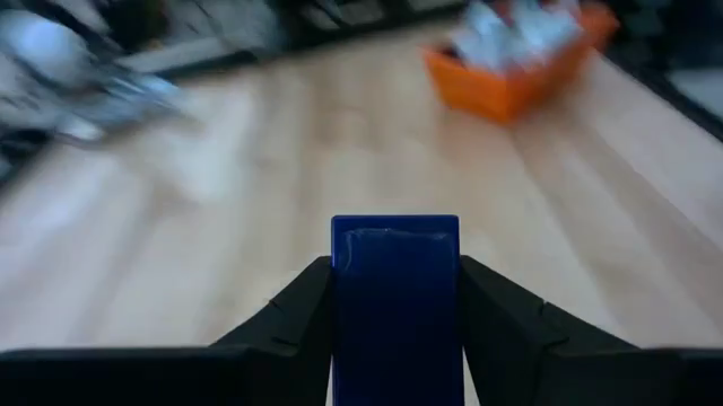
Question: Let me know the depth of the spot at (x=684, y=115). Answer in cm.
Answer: 30.1 cm or so.

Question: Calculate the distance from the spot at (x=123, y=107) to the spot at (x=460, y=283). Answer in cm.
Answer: Looks like 53.6 cm.

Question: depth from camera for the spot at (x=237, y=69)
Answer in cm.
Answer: I'd say 60.0 cm.

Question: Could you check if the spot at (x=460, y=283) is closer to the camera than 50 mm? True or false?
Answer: False.

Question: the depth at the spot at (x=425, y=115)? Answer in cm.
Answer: That's 38.5 cm.

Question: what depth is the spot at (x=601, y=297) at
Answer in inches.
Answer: Somewhere near 8.1 in.

